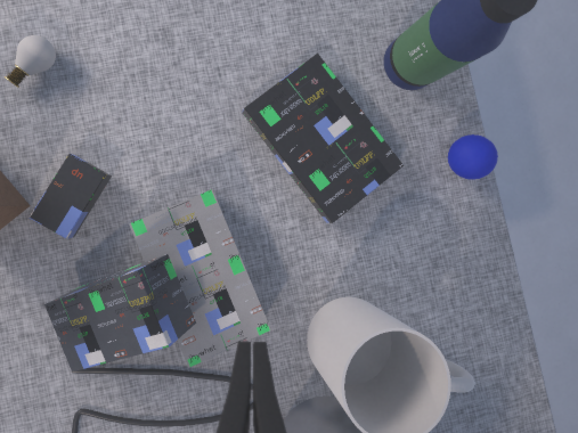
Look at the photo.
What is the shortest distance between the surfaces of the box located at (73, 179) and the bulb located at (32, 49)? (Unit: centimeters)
7
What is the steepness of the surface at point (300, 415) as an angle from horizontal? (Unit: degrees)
88
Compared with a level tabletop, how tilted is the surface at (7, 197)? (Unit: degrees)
90
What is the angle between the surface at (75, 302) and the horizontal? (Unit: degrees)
32
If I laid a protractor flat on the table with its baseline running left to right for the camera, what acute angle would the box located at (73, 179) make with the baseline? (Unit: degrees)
60
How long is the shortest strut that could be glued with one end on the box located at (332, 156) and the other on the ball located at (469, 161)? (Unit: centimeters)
4
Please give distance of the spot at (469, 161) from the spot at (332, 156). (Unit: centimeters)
12
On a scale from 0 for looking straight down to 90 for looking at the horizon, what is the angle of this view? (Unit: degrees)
11
